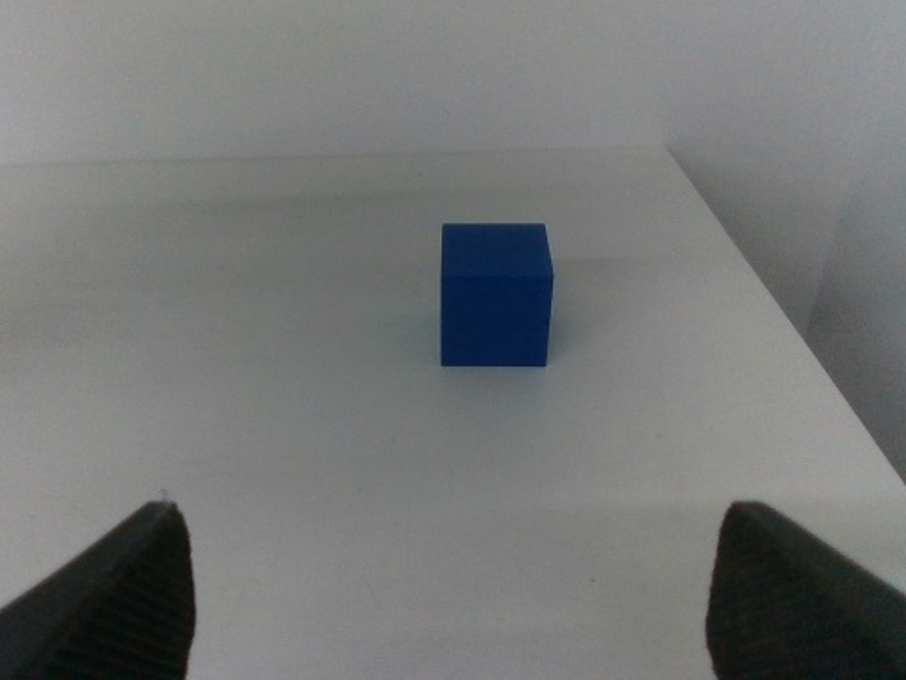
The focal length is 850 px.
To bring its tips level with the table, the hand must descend 13.9cm.
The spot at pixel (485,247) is 5.0cm above the table.
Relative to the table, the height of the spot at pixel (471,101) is 3.7cm.
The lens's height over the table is 23.2cm.
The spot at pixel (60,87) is 5.5cm above the table.
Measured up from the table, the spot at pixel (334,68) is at 6.2cm.
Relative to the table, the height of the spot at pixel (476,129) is 1.6cm.
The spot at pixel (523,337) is 1.8cm above the table.
